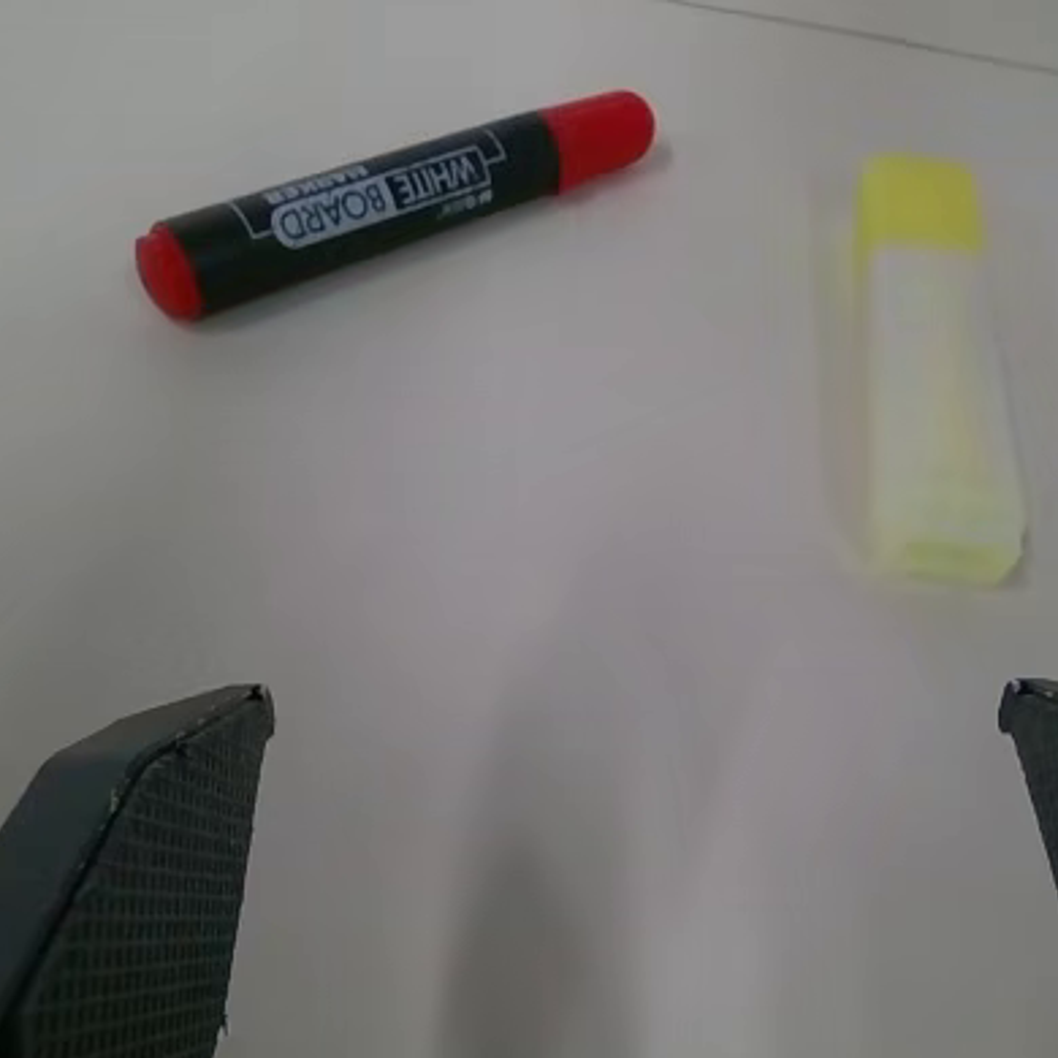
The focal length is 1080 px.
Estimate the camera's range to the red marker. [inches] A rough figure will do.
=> 8 inches
